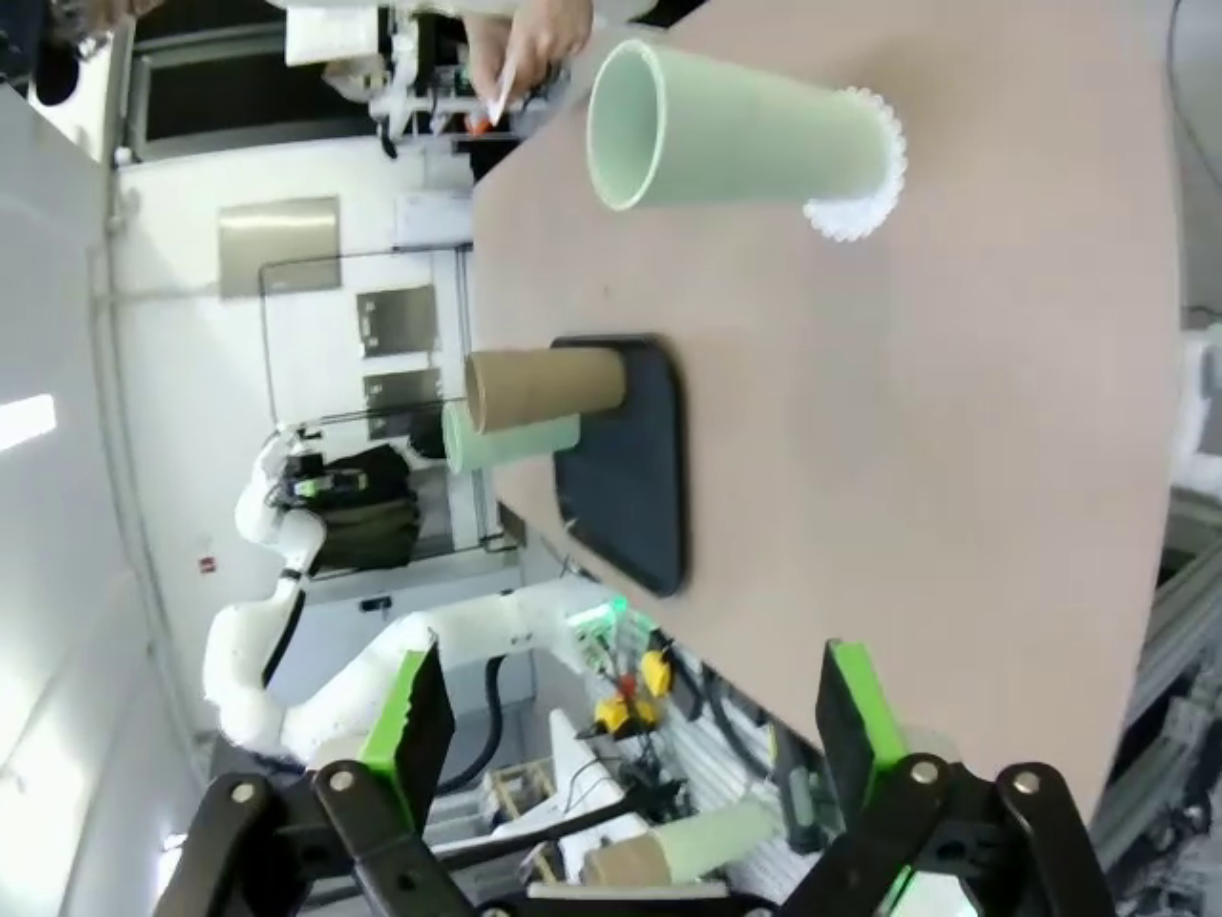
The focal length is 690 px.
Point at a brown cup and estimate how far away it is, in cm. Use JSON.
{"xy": [516, 386], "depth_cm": 65.9}
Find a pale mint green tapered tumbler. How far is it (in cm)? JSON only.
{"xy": [684, 128], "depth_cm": 28.6}
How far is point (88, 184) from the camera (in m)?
2.93
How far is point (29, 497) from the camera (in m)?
2.28
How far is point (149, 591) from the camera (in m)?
3.77
